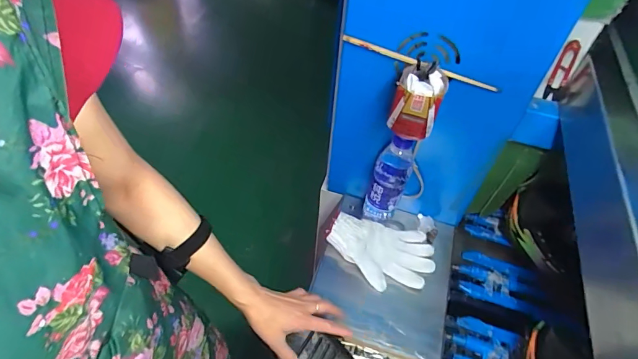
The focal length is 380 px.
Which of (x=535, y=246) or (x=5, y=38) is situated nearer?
(x=5, y=38)

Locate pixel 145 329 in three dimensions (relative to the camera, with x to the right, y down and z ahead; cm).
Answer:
(-17.4, 15.0, 38.2)

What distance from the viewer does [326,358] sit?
57.5 cm

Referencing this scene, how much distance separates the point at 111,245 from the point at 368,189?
54.8 cm

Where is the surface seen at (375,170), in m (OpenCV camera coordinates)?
(0.103, -0.016, 0.695)

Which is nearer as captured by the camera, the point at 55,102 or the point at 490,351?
the point at 55,102

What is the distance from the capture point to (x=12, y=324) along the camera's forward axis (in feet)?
0.644

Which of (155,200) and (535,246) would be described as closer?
(155,200)

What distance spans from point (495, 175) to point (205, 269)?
502mm

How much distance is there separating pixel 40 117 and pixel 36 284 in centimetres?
9.0

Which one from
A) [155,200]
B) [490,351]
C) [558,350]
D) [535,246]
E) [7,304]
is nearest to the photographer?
[7,304]

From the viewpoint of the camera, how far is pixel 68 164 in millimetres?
219

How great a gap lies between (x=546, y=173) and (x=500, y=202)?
0.115 meters

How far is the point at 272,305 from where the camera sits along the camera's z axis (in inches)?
20.58

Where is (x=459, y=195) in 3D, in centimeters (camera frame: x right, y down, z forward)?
(27.0, 3.1, 73.2)

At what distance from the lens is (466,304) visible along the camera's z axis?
35.38 inches

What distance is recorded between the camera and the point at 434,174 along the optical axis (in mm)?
762

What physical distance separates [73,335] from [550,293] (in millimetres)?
730

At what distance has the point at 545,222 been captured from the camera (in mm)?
689

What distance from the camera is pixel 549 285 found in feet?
2.270

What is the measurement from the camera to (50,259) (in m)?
0.213

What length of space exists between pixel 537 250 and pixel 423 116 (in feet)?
1.286

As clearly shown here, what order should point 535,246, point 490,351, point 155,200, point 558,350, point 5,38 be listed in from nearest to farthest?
1. point 5,38
2. point 155,200
3. point 558,350
4. point 490,351
5. point 535,246
